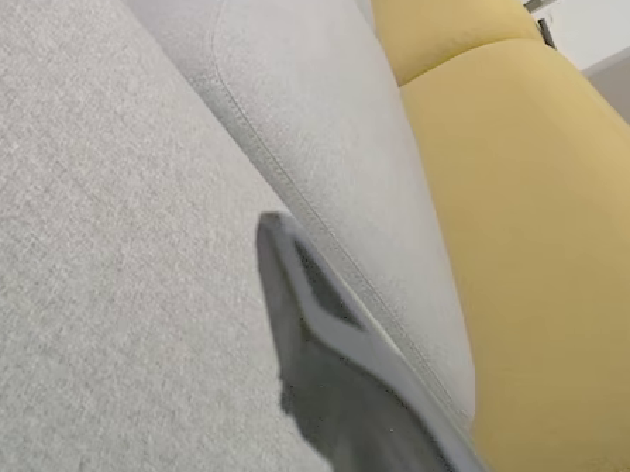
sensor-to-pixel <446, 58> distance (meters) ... 1.8
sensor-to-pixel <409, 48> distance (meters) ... 1.9
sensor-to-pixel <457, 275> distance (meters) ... 1.2
